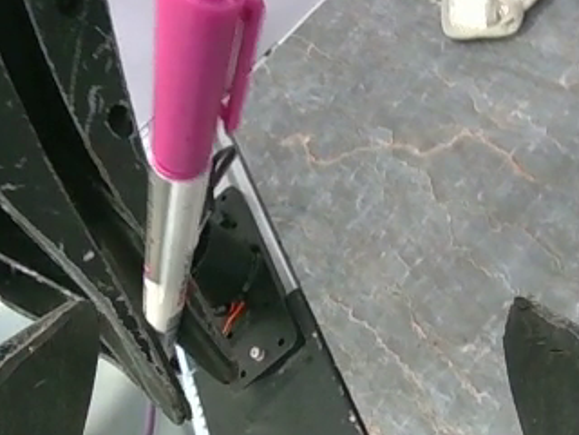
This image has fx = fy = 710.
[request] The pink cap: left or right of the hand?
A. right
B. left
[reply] B.
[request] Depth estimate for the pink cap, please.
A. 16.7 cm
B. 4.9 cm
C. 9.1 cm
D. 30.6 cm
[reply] C.
